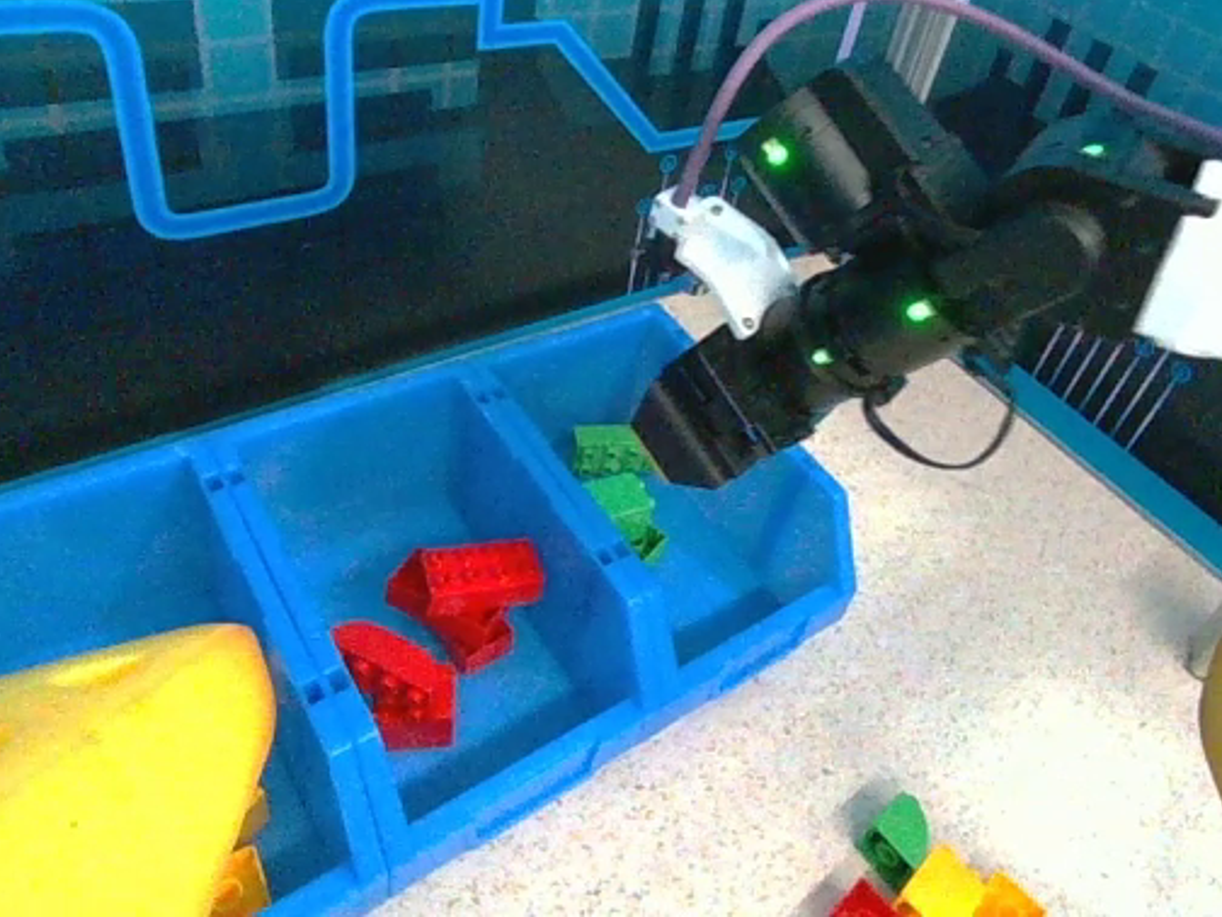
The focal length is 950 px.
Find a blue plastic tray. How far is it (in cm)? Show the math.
Pixel: (122, 530)
Edge pixels: (334, 392), (470, 848)
Apparent size = √((470 − 334)² + (848 − 392)²) = 476 px
True size ≈ 25.5 cm
Depth = focal length × true size ÷ apparent size = 950 × 25.5 ÷ 476 = 50.9 cm
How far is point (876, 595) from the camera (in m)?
0.664
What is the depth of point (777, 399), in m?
0.441
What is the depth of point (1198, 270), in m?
0.309
